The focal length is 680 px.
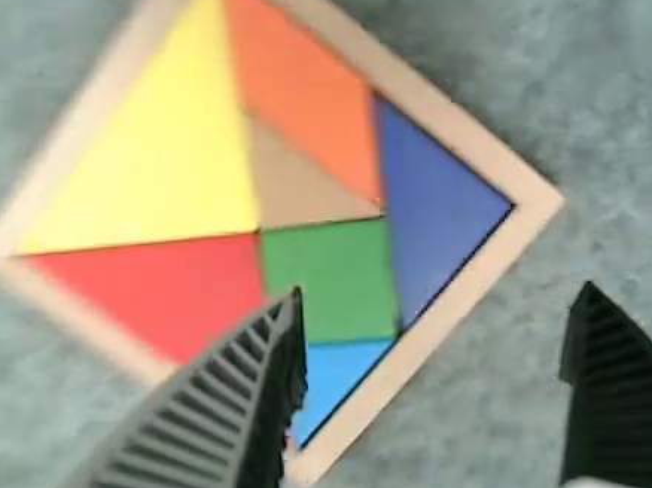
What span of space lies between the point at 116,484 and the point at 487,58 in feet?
0.39

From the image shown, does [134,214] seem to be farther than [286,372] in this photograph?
Yes

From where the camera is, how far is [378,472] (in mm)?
208

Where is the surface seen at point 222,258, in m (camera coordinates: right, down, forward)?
(-0.027, 0.004, 0.177)

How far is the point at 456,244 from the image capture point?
6.83 inches

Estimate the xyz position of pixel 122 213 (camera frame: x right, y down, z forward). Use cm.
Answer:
(-5.2, -0.8, 17.5)

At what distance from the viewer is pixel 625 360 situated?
101mm

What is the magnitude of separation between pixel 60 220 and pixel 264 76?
66 millimetres

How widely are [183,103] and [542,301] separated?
0.11 metres

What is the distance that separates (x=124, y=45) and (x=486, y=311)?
0.11 meters

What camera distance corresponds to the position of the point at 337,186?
0.17 metres

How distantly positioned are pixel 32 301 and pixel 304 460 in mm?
89

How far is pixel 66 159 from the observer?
0.17 meters

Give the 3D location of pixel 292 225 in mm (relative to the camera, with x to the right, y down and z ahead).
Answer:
(-9, -5, 173)

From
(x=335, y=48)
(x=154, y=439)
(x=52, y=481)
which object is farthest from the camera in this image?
(x=52, y=481)

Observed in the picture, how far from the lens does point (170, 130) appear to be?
166 millimetres

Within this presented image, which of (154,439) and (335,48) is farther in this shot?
(335,48)

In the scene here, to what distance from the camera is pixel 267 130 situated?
0.16m

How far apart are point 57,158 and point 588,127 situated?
0.13m

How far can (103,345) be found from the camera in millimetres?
190

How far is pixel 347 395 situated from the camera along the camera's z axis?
0.631 feet

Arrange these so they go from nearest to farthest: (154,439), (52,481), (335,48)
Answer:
(154,439) → (335,48) → (52,481)
